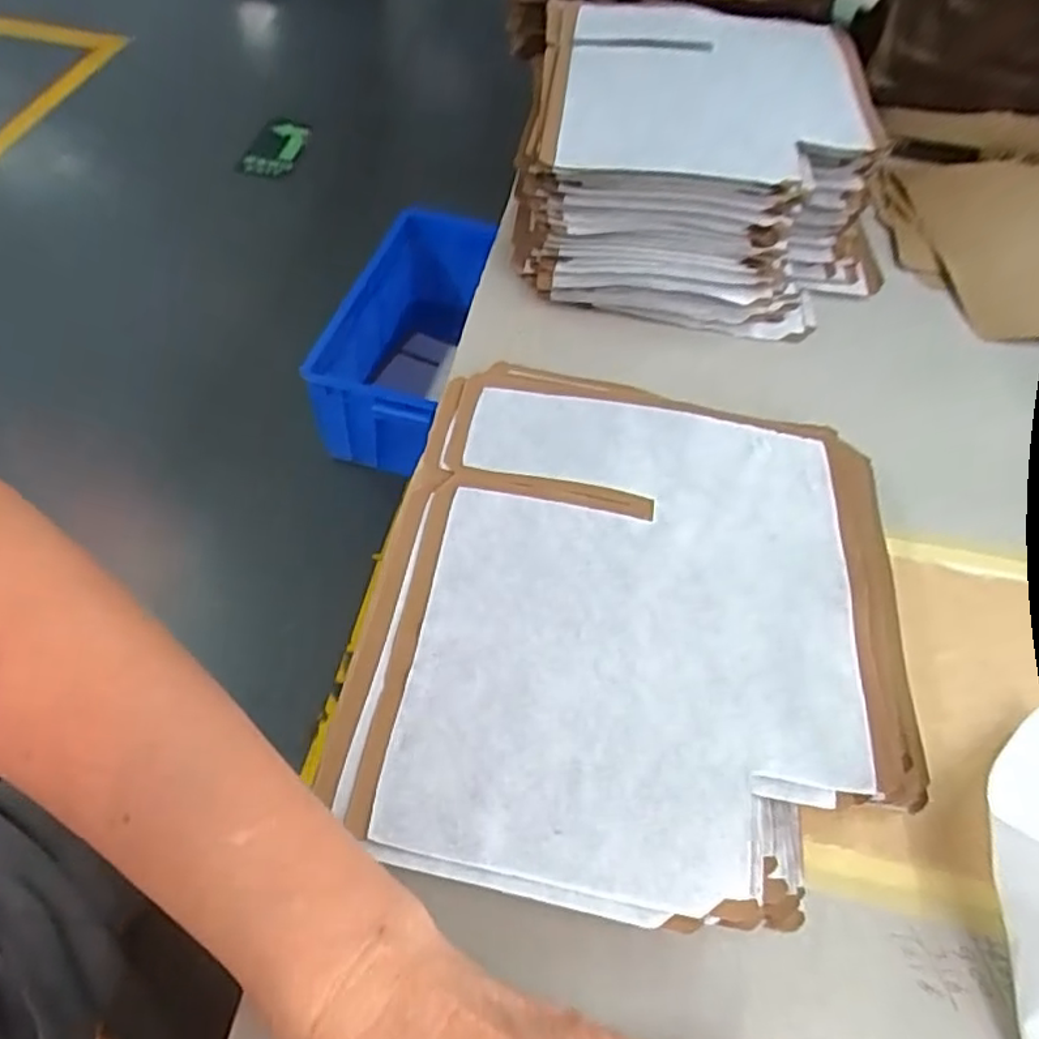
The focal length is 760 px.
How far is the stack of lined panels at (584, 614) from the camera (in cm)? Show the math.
Edge pixels: (316, 768), (927, 768)
Actual size ≈ 27.0 cm
Size in pixels = 927 - 316 = 611 px
Distance = focal length · actual size / size in pixels = 760 · 27.0 / 611 = 33.6 cm
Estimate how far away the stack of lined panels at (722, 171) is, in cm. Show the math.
Edge pixels: (516, 159), (880, 159)
Actual size ≈ 24.3 cm
Size in pixels = 880 - 516 = 364 px
Distance = focal length · actual size / size in pixels = 760 · 24.3 / 364 = 50.7 cm
